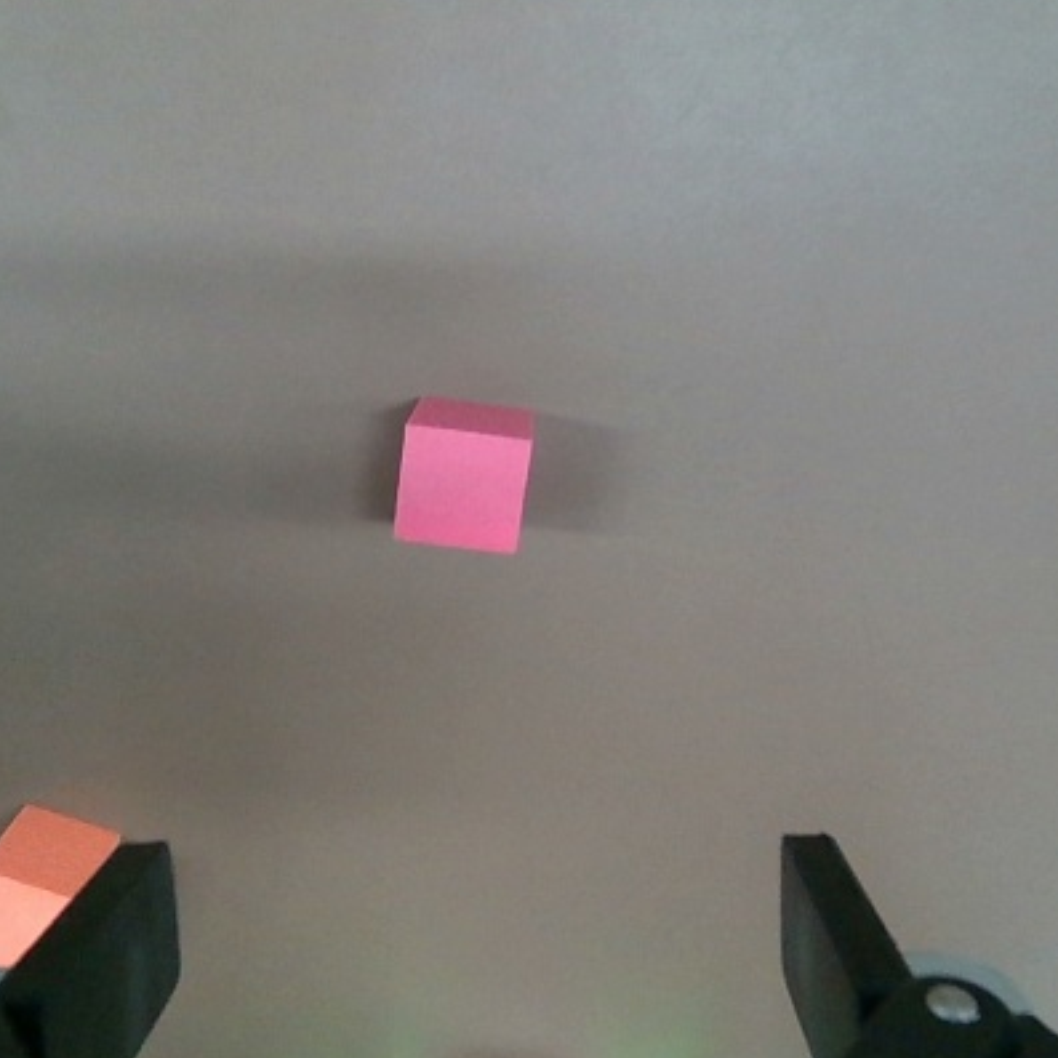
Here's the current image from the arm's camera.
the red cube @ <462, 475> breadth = 6 cm
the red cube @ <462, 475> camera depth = 49 cm
